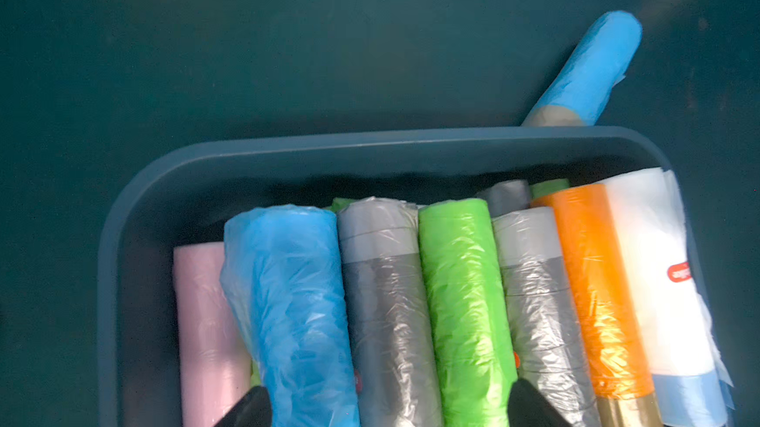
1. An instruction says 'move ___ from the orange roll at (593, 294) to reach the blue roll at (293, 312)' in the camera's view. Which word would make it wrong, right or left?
right
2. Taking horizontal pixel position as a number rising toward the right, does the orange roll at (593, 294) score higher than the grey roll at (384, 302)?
yes
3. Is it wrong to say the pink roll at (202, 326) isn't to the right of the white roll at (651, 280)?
no
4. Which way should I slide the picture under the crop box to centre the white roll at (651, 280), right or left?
left
